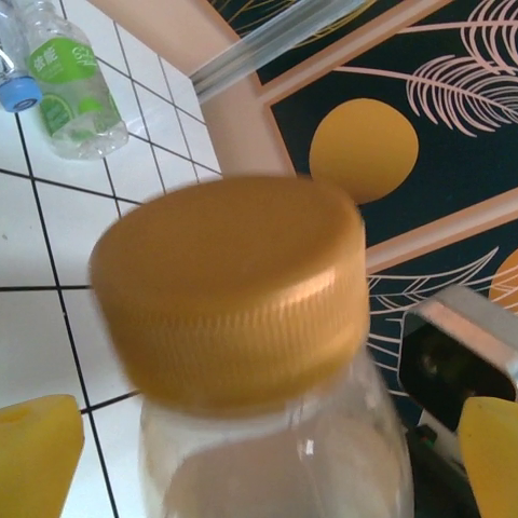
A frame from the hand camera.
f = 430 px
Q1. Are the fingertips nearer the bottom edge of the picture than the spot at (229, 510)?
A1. no

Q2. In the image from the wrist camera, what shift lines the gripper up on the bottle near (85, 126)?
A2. left: 165 millimetres, up: 11 millimetres

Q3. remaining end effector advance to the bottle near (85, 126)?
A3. 327 millimetres

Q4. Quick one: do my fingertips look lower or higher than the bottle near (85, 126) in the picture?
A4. lower

